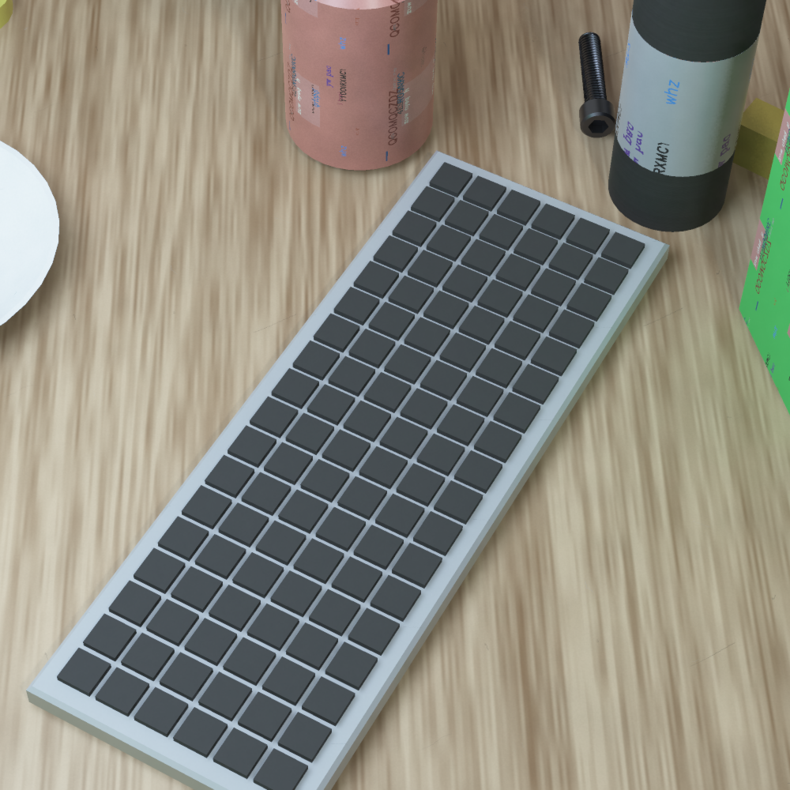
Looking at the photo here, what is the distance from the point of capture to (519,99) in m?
1.072

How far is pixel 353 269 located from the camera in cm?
97.9

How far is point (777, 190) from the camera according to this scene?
0.905 m

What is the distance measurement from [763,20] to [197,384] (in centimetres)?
39.0

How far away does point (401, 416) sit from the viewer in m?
0.926

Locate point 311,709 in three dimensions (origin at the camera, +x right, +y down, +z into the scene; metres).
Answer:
(-0.034, 0.129, 0.830)

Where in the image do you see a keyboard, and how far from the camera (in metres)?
[352,489], 0.897 metres

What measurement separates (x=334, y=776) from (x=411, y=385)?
0.199 metres

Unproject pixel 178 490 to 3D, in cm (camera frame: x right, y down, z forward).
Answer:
(-9.6, 4.2, 90.1)

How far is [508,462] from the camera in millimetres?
911

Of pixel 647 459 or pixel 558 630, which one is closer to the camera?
pixel 558 630

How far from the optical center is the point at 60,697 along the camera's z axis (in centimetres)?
83.5

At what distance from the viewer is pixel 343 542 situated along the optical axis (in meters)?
0.880

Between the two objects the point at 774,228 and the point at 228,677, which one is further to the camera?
the point at 774,228

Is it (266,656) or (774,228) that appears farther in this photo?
(774,228)

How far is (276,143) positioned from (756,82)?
25.9 cm

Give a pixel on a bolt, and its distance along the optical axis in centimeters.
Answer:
[594, 90], 105.6 centimeters

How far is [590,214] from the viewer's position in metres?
1.004

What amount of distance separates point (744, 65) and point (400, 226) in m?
0.182
